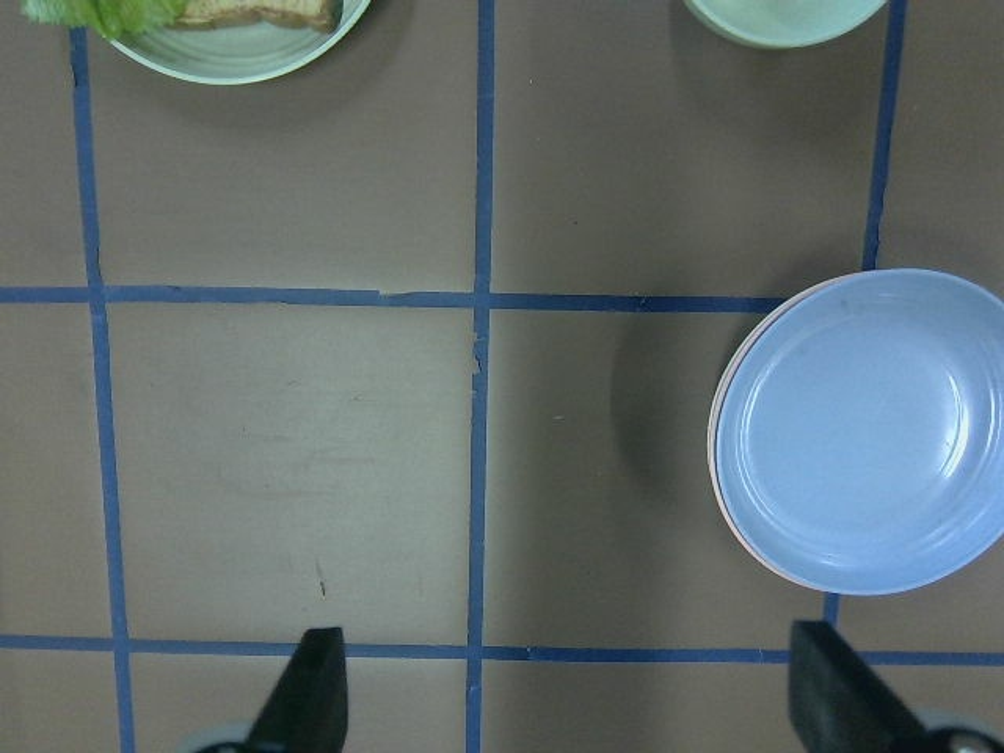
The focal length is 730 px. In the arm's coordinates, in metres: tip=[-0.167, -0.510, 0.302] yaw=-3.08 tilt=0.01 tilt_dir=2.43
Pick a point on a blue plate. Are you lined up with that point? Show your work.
Blue plate: at (855, 447)
Where the gripper would land: (524, 408)
Offset right in the image ≈ 0.214 m
Offset up in the image ≈ -0.031 m
Image right, in the arm's axes = (cos(yaw), sin(yaw)) = (cos(-3.08), sin(-3.08)) = (-0.998, -0.062)
Image up, in the arm's axes = (-sin(yaw), cos(yaw)) = (0.062, -0.998)
Move = offset right · image right + offset up · image up = 0.214 · (-0.998, -0.062) + (-0.031) · (0.062, -0.998) = (-0.215, 0.018) m
New position = tip + move = (-0.167, -0.510) + (-0.215, 0.018) = (-0.382, -0.492) m
Distance to move = √((-0.215)² + 0.018²) = 0.216 m
Lined up (within 0.02 m)? 0.216 ≥ 0.02, so no
